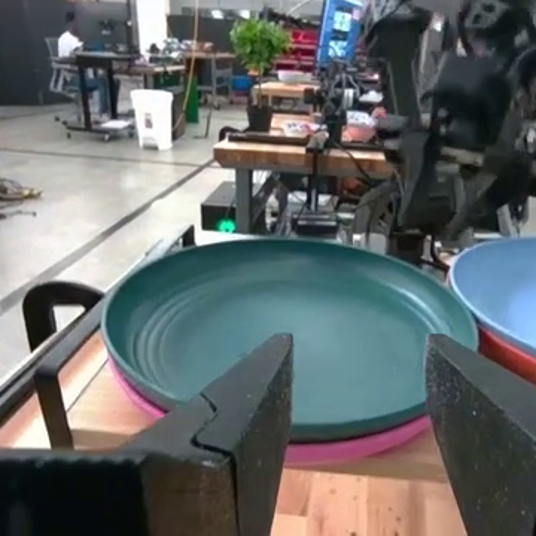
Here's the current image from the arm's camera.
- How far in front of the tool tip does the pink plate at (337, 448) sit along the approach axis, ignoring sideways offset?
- approximately 2.2 inches
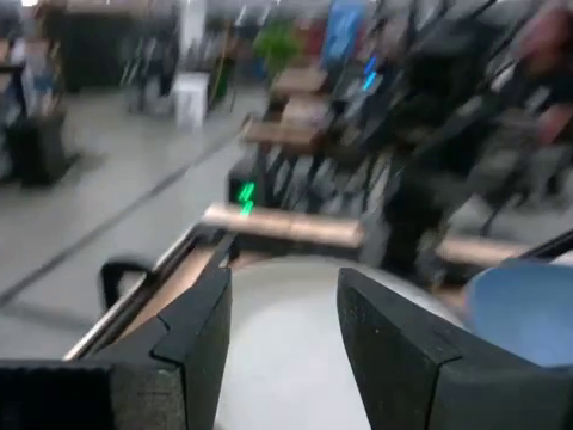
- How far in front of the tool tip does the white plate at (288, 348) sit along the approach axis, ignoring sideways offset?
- approximately 5.2 inches
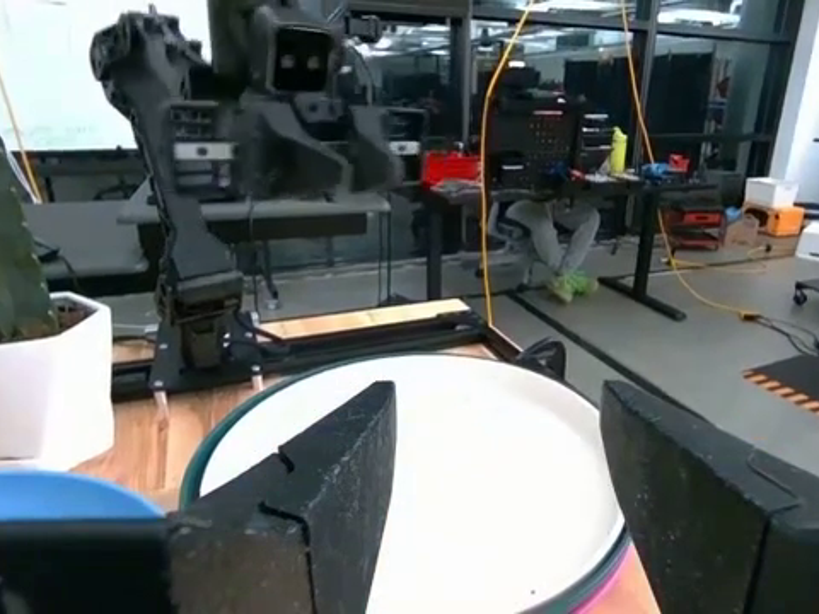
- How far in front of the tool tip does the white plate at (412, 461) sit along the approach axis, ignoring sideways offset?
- approximately 5.9 inches
